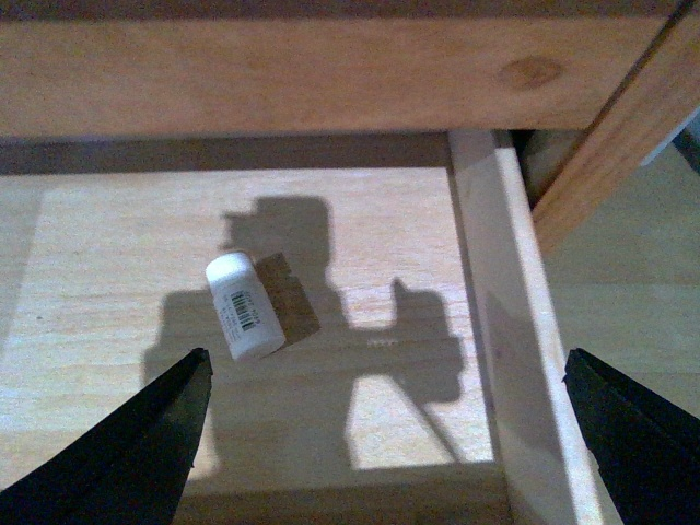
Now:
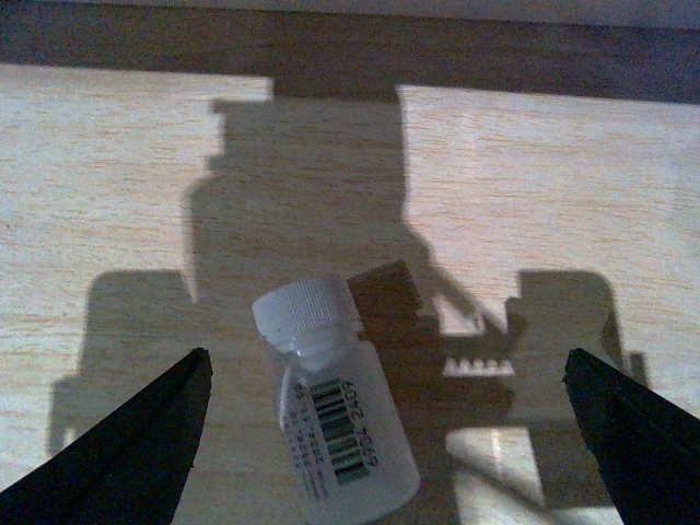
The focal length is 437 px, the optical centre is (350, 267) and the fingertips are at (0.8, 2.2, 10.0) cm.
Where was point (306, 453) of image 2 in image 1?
[230, 323]
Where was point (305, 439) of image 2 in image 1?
[229, 317]
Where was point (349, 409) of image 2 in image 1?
[246, 301]
